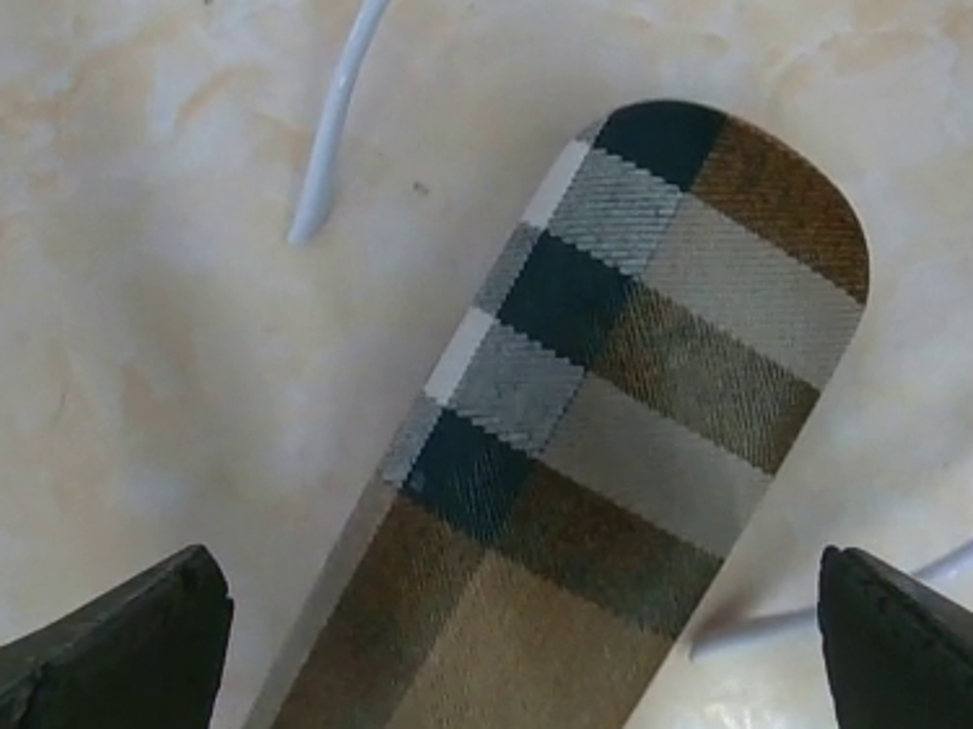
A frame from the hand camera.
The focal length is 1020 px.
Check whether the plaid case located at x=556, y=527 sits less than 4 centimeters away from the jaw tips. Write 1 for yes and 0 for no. 1
